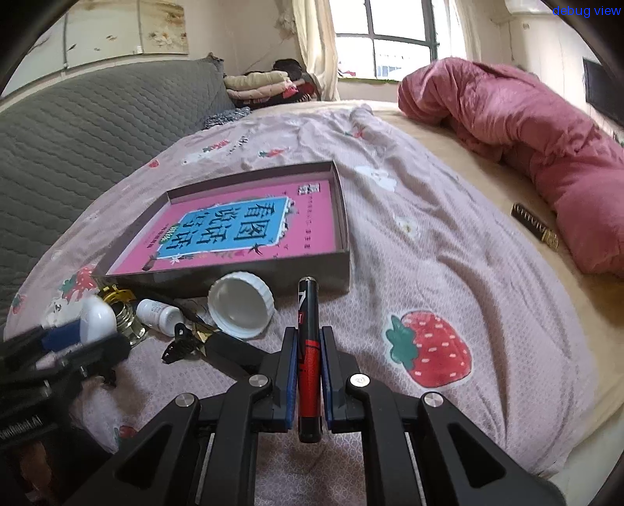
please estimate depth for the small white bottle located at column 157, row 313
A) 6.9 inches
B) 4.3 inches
A

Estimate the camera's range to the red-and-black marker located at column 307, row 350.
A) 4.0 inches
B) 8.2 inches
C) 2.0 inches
A

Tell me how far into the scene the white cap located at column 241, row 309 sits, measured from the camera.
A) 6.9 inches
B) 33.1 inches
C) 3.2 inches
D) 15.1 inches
A

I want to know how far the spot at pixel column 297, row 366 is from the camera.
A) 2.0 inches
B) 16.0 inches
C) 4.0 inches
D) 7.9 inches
C

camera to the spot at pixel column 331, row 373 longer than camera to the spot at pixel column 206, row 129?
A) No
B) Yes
A

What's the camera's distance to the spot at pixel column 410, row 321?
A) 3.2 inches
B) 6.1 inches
B

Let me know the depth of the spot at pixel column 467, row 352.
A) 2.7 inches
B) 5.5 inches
B

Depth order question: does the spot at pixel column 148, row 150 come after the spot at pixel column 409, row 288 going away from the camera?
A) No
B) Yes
B

